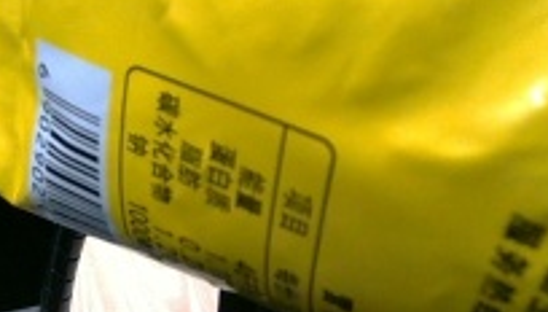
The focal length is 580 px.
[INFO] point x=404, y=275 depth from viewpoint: 5.8 cm.
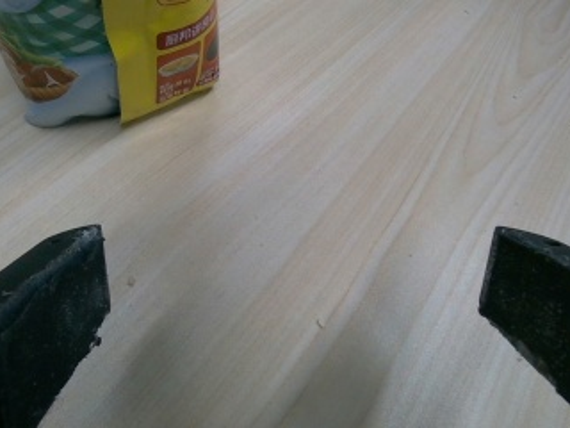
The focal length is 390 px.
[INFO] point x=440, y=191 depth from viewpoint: 15.6 cm.
